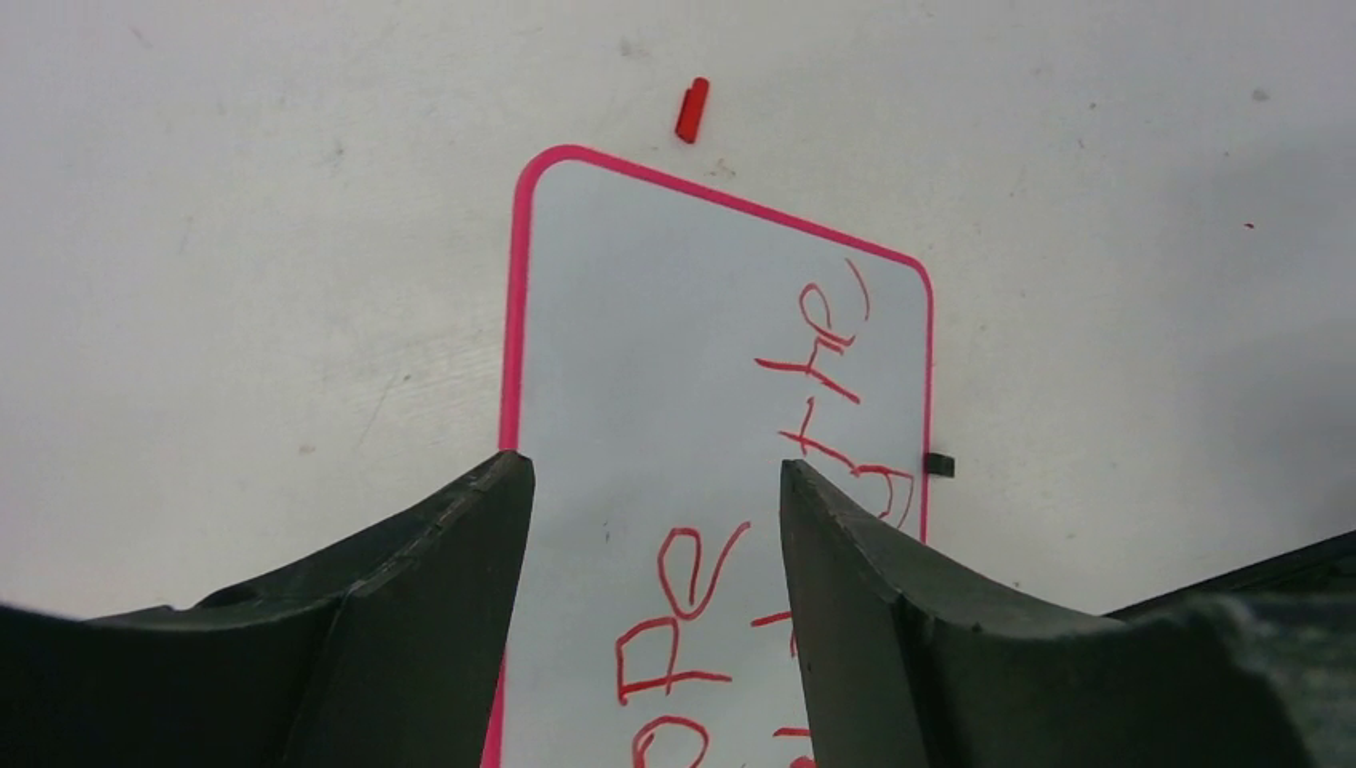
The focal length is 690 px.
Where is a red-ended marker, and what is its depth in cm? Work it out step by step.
Pixel: (694, 100)
Opposite edges: (684, 140), (699, 76)
Size in pixels = sqrt((699 - 684)^2 + (140 - 76)^2) = 66 px
Actual size ≈ 4.4 cm
Depth = focal length * actual size / size in pixels = 690 * 4.4 / 66 = 46.0 cm
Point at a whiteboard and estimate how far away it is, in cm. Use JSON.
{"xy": [718, 344], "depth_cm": 31.5}
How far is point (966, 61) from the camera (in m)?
0.471
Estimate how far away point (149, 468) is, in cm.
40.0
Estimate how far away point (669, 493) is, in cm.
29.6
